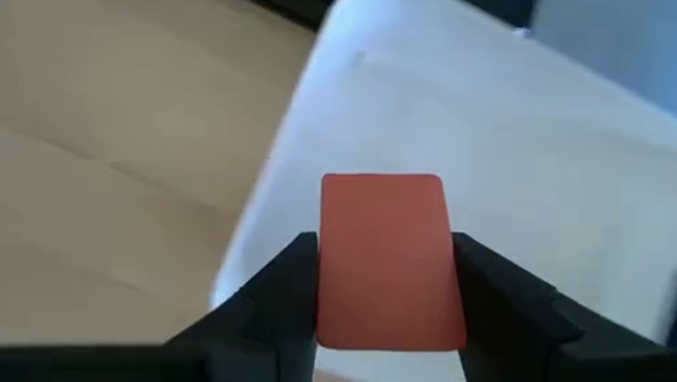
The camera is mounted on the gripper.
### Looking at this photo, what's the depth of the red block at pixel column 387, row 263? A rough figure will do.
Its depth is about 0.10 meters.

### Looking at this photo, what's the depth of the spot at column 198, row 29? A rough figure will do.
Its depth is about 0.21 meters.

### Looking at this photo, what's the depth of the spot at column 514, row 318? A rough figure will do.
Its depth is about 0.07 meters.

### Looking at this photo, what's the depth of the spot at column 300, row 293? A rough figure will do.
Its depth is about 0.08 meters.

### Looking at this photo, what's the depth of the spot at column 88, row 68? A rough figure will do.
Its depth is about 0.20 meters.

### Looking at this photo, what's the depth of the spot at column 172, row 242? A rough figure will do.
Its depth is about 0.21 meters.

